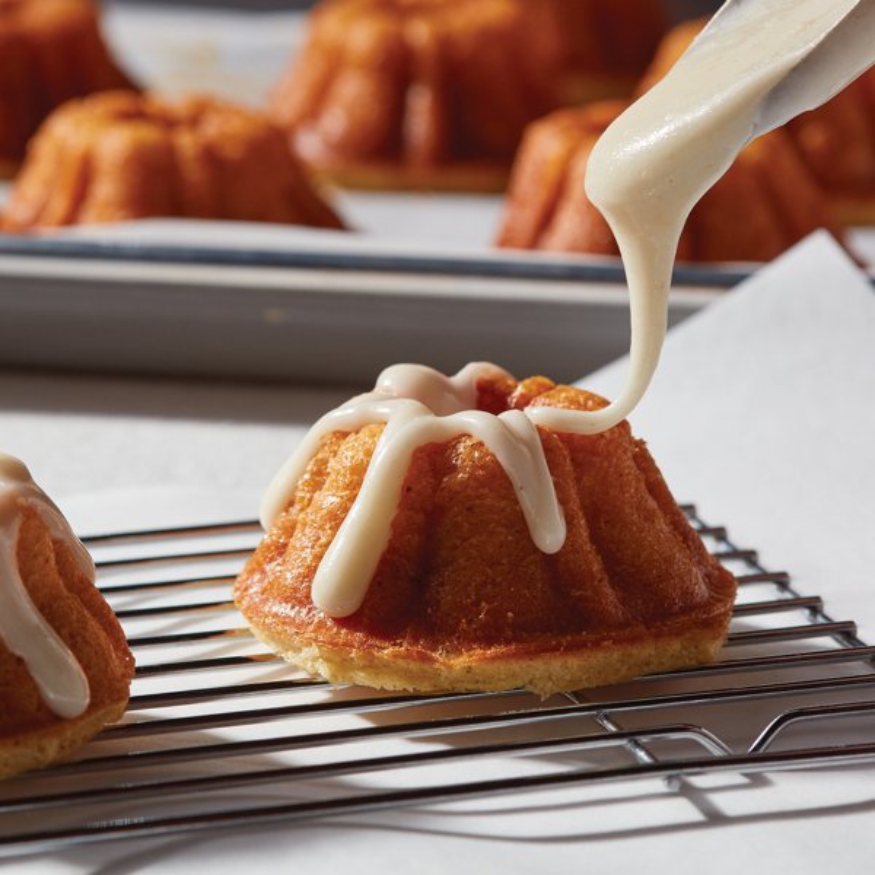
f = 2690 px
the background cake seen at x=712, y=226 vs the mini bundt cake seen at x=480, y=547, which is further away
I think the background cake.
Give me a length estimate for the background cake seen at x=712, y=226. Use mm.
Maybe 102 mm.
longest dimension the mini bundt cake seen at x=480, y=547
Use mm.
84 mm, roughly.
